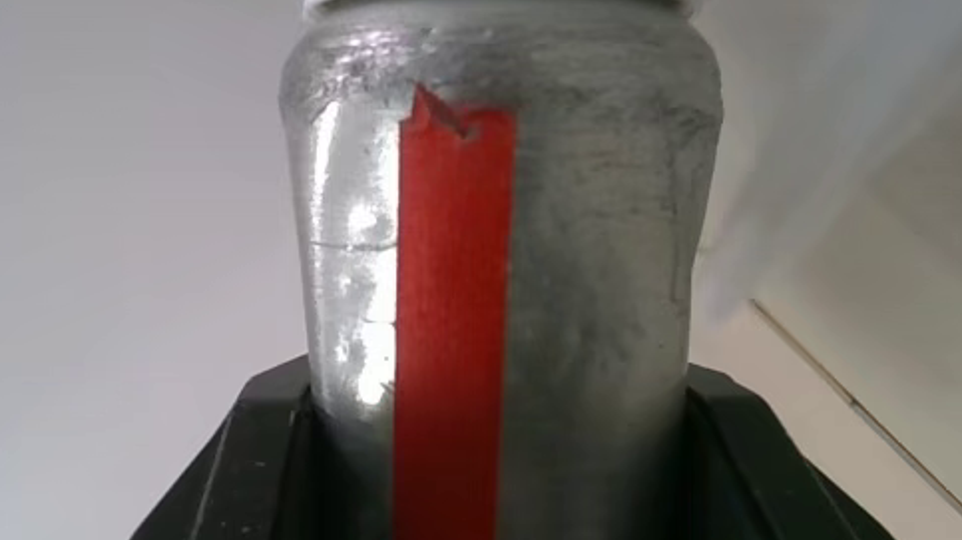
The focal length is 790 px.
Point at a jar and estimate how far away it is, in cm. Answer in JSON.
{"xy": [500, 371], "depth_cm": 6.6}
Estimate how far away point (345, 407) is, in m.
0.074
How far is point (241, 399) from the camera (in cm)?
7.9
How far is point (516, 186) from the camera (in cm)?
6.2
